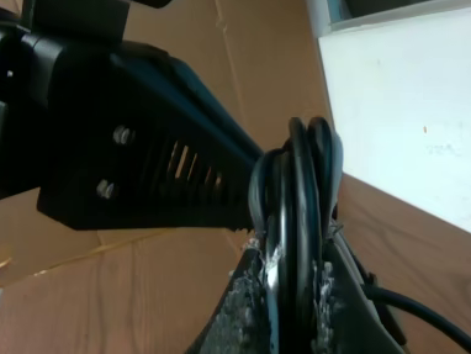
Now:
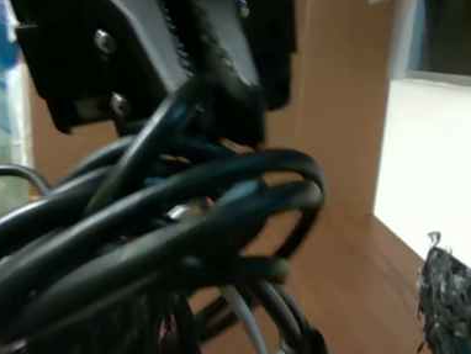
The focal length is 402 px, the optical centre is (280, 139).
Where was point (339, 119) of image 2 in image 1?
[281, 91]
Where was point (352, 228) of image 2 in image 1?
hidden
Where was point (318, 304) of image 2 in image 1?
hidden
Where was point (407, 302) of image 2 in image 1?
[390, 242]
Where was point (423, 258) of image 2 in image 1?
[398, 198]
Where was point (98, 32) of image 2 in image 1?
moved
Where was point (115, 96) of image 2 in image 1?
moved
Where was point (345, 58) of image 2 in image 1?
[268, 30]
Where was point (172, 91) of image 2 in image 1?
moved
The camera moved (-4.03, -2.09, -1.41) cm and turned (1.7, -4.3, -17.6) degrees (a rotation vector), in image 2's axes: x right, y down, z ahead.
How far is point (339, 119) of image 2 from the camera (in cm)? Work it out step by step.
Match in image 1: (281, 91)
Lens distortion: small
Corrected for the turn = (281, 91) rotated by (-1.7, 4.3, 17.6) degrees = (323, 110)
Shift in x = 323 - 339 = -16 px
Pixels from centre = 323 - 280 = 43 px
Depth = (focal length × move right - pixels from centre × move ahead) / shift = (402 × (-4.03) - 43 × (-1.41)) / (-16) = (-1620.06 - (-60.63)) / (-16) = -1559.43 / (-16) = 97.5 cm
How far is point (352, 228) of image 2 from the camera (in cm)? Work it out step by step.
Match in image 1: hidden, so can't triangulate
Depth by eye ≈ 94.8 cm
